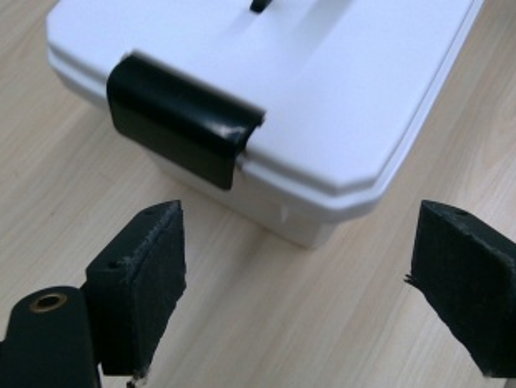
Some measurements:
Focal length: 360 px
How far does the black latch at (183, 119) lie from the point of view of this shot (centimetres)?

14.5 cm

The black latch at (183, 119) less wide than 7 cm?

yes

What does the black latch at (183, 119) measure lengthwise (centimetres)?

6.4 cm

